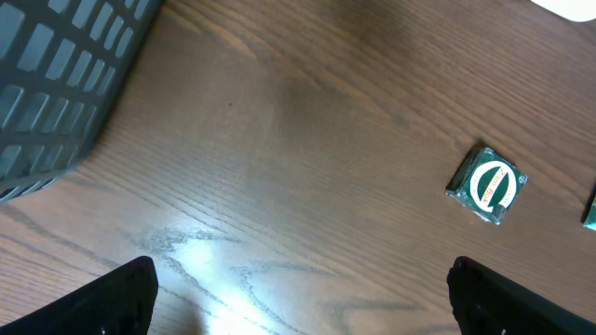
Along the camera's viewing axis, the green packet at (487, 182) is 32.6 centimetres out.
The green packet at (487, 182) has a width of 6.7 centimetres.
